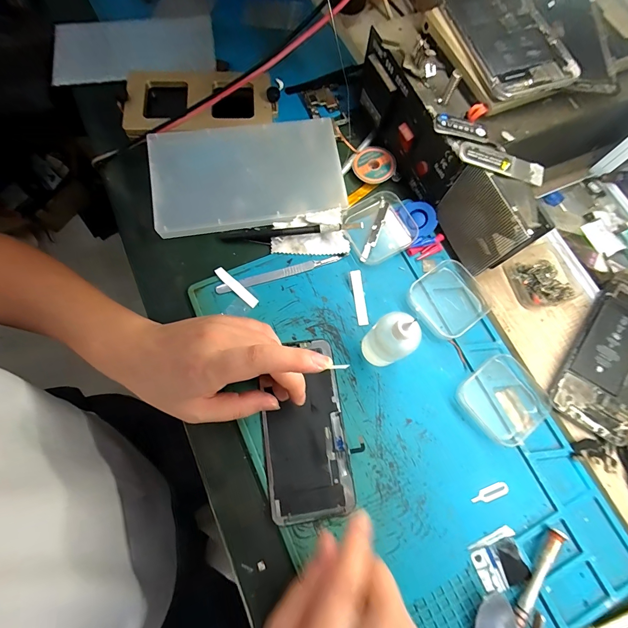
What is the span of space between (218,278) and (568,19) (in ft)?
1.248

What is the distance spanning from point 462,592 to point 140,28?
0.623 metres

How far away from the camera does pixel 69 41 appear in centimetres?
42.1

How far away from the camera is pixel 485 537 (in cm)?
26.3

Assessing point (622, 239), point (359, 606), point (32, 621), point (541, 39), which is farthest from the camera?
point (622, 239)

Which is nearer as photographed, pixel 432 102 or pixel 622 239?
pixel 432 102

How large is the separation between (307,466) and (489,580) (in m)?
0.163

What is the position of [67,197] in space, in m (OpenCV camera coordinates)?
(-0.755, -0.357, 1.010)

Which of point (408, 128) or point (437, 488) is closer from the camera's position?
point (437, 488)

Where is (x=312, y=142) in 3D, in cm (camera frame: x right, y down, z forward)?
(-0.2, -17.2, 33.1)

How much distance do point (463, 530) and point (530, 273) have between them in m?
0.240

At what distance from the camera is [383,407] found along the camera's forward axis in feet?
0.946

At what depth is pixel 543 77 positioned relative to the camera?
25.1cm

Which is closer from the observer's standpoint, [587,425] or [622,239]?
[587,425]

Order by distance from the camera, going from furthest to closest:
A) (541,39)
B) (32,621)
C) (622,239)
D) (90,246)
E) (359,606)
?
1. (90,246)
2. (622,239)
3. (541,39)
4. (32,621)
5. (359,606)

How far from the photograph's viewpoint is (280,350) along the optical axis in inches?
8.36

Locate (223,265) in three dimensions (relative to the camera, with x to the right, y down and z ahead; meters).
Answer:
(-0.086, -0.046, 0.316)

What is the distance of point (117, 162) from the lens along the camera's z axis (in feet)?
1.121

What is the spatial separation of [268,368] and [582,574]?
296mm

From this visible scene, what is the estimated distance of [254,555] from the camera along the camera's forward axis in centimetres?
25.2

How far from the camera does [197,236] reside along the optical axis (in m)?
0.328

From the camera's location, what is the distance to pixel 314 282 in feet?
1.052

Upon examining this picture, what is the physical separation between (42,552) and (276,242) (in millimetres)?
298
